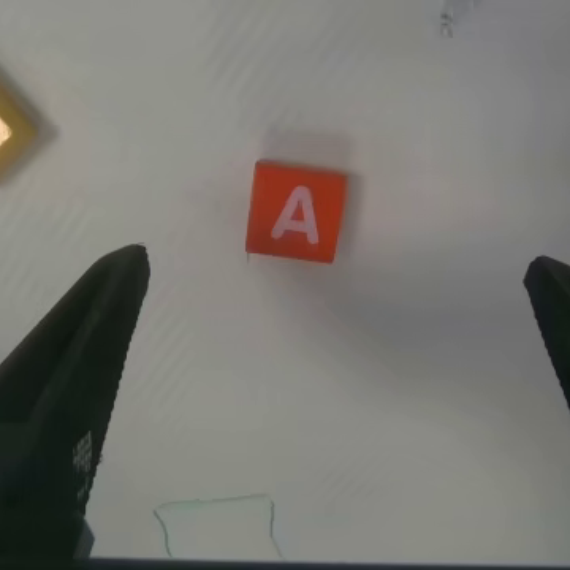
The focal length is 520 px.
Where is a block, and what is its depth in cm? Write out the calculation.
Location: (300, 212)
Opposite edges: (251, 206), (342, 218)
Apparent size = √((342 − 251)² + (218 − 206)²) = 92 px
Actual size ≈ 3.0 cm
Depth = focal length × actual size / apparent size = 520 × 3.0 / 92 = 17.0 cm
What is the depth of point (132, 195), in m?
0.180
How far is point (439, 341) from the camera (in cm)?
19.9
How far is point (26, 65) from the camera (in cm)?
16.7
